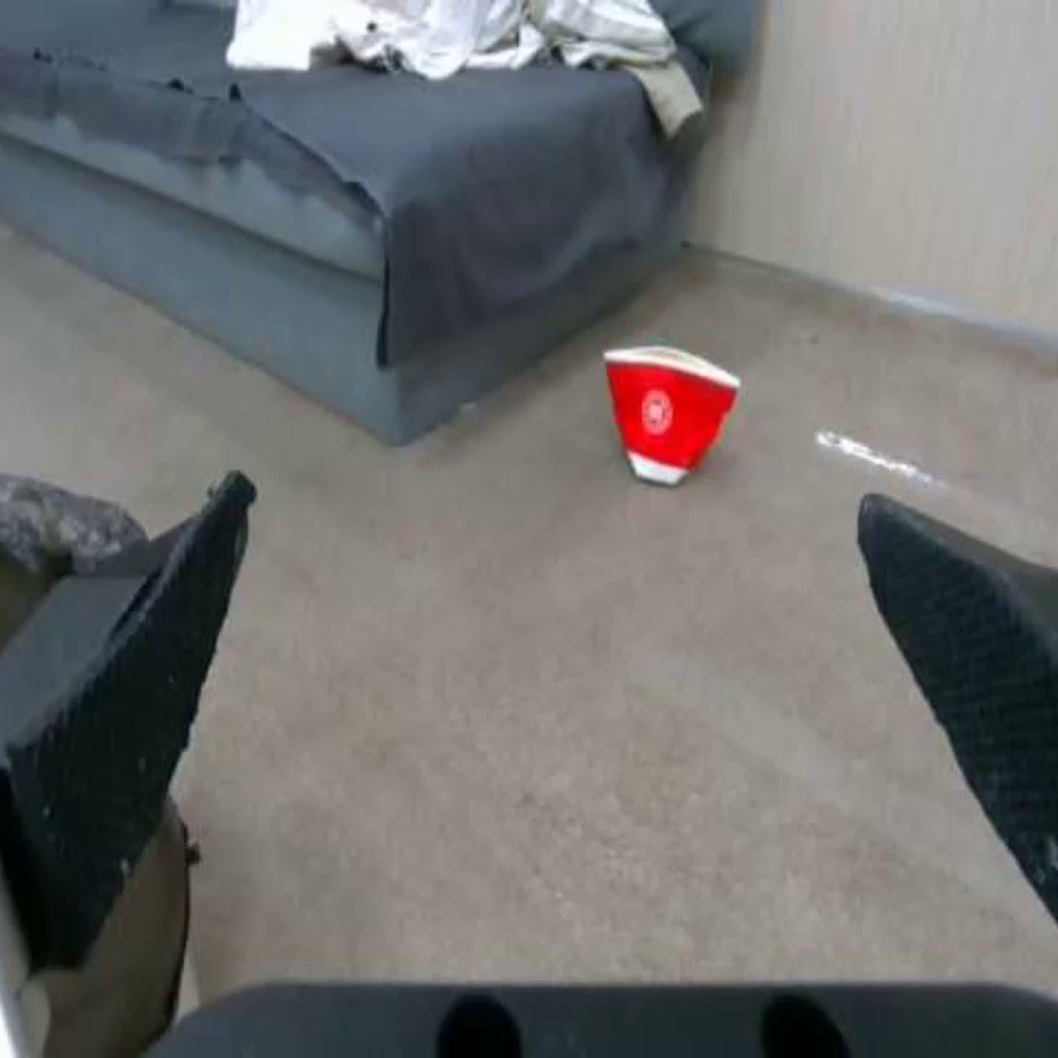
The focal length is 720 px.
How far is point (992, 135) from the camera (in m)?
1.013
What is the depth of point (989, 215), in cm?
104.7
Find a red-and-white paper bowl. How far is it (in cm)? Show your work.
Position in the image: (675, 398)
Edges: (615, 420), (731, 409)
Apparent size = sqrt((731 - 615)**2 + (420 - 409)**2) = 117 px
Physical size ~ 12.9 cm
Distance from the camera = focal length * physical size / apparent size = 720 * 12.9 / 117 = 79.4 cm
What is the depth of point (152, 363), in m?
1.102
